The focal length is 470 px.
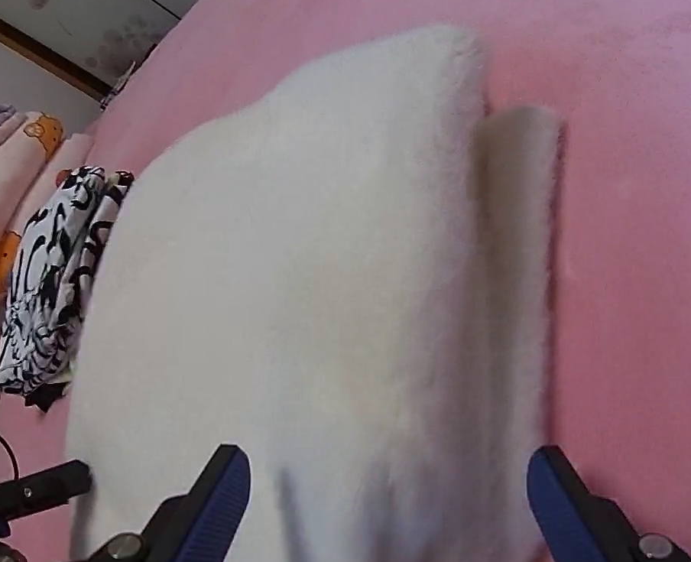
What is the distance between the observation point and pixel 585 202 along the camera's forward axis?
0.474 feet

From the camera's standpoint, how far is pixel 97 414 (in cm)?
22.5

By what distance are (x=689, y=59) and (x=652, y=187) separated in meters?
0.07

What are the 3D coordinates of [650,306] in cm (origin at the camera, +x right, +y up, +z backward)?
(9.0, -0.6, -11.7)

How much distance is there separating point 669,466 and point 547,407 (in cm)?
4.2

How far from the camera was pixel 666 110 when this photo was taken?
0.439 ft

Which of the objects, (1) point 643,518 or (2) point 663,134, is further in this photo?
(2) point 663,134

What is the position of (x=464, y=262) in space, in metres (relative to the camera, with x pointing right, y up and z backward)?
(0.033, 0.005, -0.126)

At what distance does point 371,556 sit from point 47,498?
20.4 cm

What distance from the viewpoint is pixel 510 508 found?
0.376 ft

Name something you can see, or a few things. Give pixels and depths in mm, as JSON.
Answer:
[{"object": "black-and-white garment", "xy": [51, 274], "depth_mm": 457}]

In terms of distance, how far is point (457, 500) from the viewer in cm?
10.8

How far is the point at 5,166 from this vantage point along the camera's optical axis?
111.3 centimetres

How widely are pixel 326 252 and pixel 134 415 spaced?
12.8cm

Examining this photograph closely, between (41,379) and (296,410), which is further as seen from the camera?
(41,379)

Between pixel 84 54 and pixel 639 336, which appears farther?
pixel 84 54

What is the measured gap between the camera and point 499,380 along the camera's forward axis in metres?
0.13

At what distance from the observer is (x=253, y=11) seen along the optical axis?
0.64 metres
